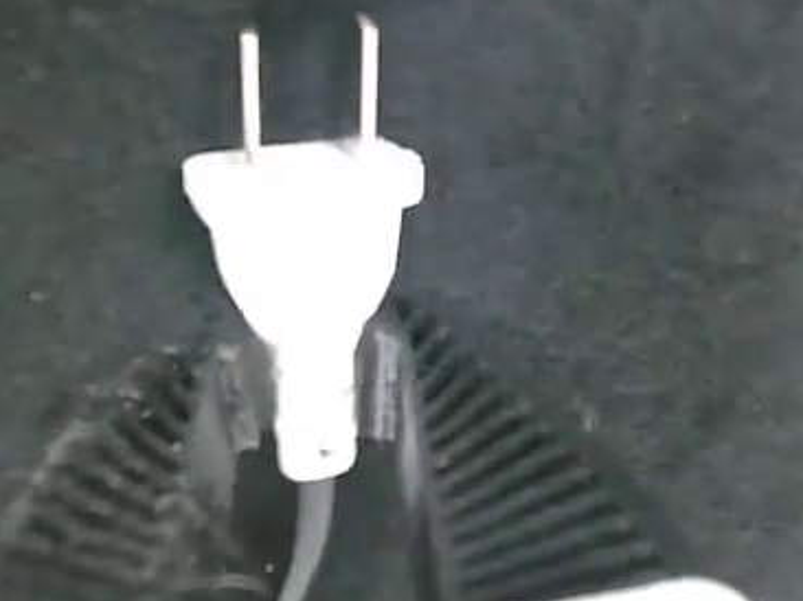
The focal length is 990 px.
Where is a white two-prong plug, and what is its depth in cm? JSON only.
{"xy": [301, 216], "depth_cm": 10.7}
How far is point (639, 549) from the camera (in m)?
0.09
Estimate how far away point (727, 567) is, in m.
0.14
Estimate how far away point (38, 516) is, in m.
0.09
